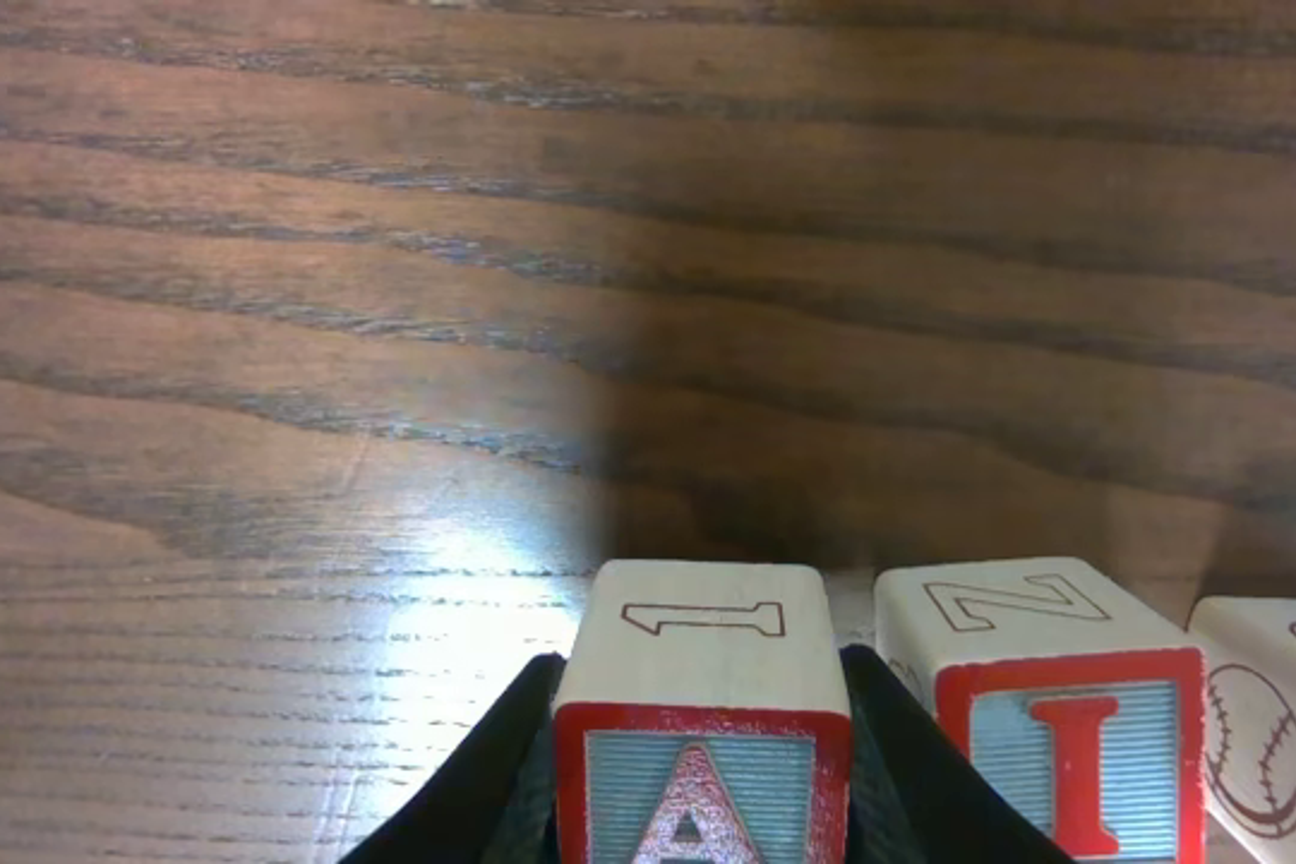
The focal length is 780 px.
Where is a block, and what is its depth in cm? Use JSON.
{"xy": [704, 704], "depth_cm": 7.4}
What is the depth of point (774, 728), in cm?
7.3
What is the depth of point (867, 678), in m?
0.081
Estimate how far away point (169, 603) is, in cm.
11.8
